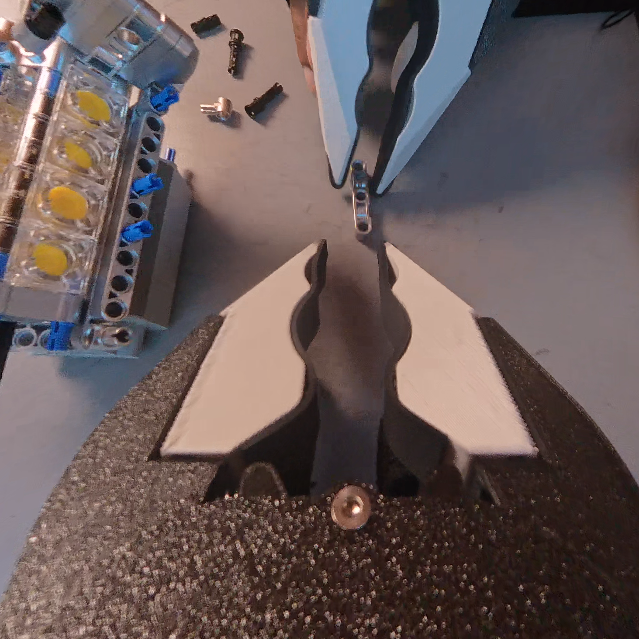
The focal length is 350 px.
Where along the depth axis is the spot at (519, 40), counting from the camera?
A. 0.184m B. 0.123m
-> A
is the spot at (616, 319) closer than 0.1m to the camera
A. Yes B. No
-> B
